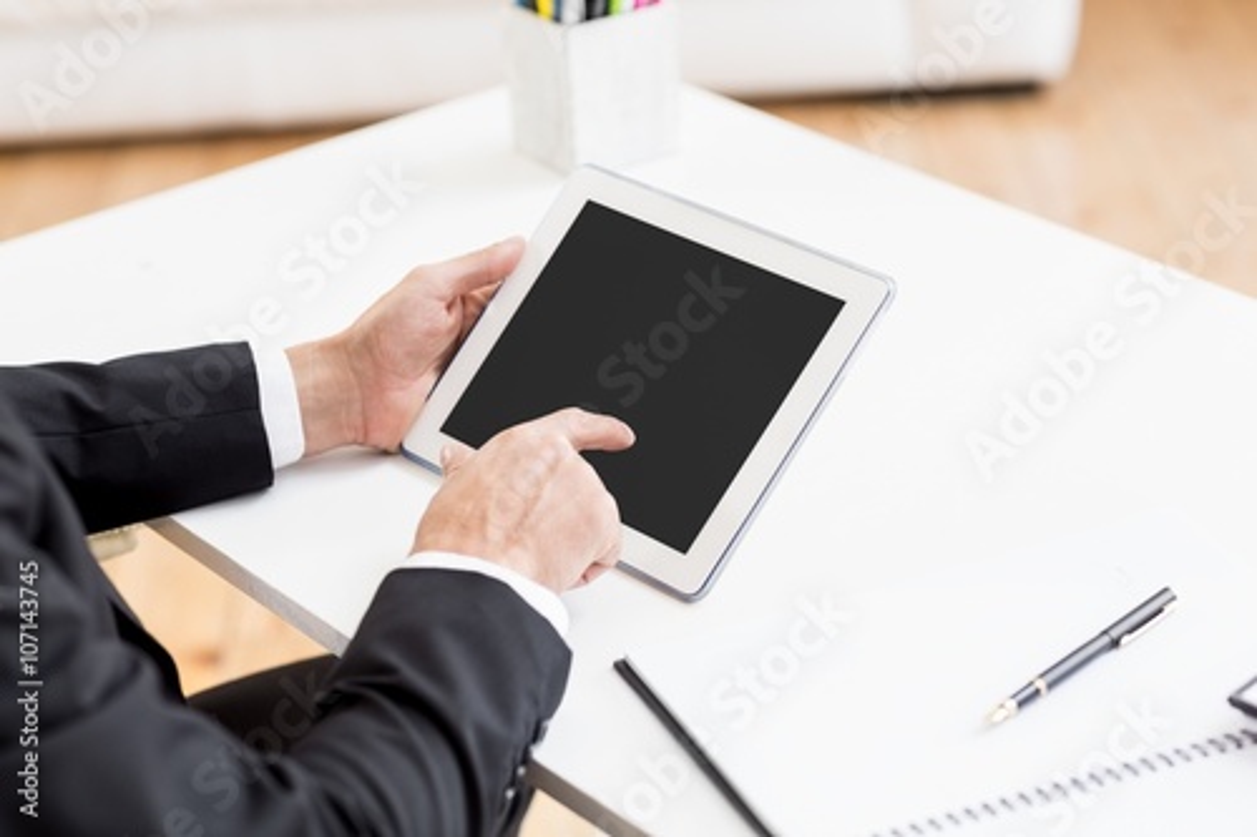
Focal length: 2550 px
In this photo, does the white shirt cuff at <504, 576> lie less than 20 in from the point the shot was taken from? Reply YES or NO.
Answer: NO.
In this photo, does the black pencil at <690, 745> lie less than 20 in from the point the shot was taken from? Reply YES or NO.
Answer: NO.
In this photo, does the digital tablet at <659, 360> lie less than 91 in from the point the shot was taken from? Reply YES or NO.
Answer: YES.
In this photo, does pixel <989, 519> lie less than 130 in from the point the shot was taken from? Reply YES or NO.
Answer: YES.
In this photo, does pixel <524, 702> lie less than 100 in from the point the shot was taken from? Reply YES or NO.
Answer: YES.
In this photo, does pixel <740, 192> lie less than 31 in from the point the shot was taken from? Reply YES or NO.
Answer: NO.
